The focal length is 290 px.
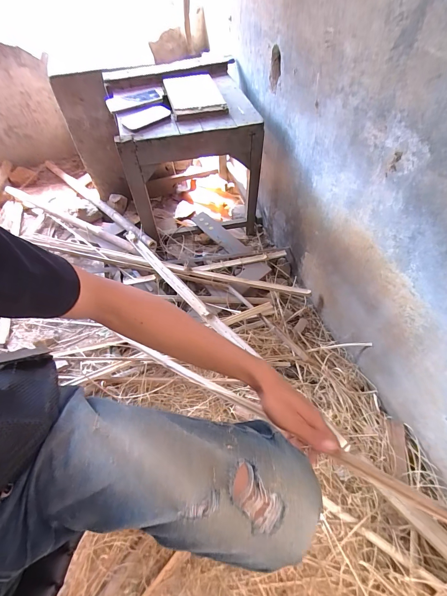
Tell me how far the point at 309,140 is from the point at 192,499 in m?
0.803

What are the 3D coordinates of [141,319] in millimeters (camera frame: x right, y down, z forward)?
(-117, 31, 412)

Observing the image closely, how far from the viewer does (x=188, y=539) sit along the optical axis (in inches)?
11.52

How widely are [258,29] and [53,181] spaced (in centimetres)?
114.9

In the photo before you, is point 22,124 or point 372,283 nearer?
point 372,283

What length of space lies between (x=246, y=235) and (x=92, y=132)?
72.4 centimetres

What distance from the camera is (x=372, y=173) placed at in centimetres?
57.7

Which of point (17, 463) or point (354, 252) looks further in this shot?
point (354, 252)

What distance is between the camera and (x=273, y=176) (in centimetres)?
102.6

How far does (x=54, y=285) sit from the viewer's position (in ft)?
1.016

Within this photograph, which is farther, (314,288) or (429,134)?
(314,288)

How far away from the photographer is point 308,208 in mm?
842

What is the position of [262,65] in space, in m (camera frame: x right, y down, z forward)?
(0.122, -0.730, 0.912)

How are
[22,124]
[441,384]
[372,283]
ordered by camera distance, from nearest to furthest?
[441,384], [372,283], [22,124]

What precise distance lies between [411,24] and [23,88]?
1.576 metres

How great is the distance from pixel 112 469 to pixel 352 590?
542 mm

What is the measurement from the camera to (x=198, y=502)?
28.6 cm

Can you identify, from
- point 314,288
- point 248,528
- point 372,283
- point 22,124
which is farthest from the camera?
point 22,124

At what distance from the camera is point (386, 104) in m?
0.497

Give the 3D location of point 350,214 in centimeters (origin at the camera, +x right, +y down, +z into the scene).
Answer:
(29.0, -19.1, 66.3)

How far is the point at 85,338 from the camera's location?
903mm

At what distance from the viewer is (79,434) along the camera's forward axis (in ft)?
1.186

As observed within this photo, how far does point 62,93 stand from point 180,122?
20.10 inches
